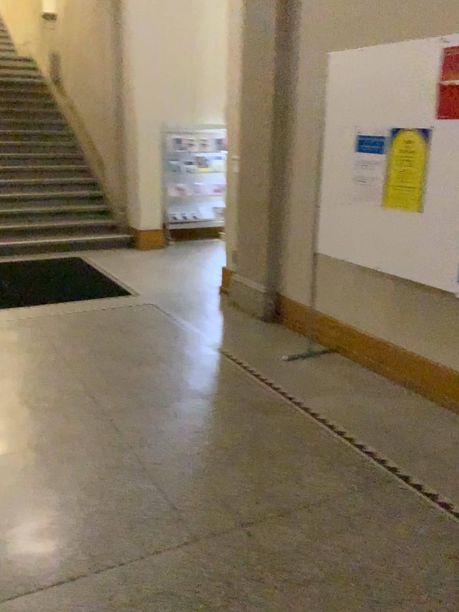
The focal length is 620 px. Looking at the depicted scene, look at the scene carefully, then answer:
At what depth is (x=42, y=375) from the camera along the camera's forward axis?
3.89 metres

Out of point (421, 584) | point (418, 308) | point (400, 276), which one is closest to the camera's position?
point (421, 584)

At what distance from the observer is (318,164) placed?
13.6ft

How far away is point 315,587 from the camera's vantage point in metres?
2.13

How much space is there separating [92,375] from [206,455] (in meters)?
1.22

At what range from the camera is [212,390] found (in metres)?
3.73

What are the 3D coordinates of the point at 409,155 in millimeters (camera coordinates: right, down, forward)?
(921, -768, 3226)

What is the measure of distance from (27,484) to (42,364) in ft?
4.85

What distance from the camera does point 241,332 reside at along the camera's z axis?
15.7 feet

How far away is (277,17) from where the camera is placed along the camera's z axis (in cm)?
464

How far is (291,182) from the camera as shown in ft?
15.5

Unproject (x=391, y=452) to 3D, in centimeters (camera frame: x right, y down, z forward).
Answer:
(80, 72, 305)

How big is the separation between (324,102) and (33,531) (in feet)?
9.55

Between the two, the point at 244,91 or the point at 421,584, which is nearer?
the point at 421,584

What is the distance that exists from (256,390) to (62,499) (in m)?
1.47

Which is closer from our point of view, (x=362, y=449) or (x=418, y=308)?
(x=362, y=449)

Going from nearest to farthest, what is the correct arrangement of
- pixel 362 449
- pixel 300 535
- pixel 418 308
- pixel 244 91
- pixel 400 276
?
pixel 300 535, pixel 362 449, pixel 400 276, pixel 418 308, pixel 244 91

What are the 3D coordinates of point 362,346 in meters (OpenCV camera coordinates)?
(0.88, 0.27, 4.12)

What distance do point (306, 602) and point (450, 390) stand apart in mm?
1810

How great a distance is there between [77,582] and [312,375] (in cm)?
220

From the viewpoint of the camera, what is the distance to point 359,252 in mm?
3661

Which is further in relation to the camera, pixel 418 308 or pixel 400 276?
pixel 418 308

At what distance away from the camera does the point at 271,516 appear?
99.3 inches
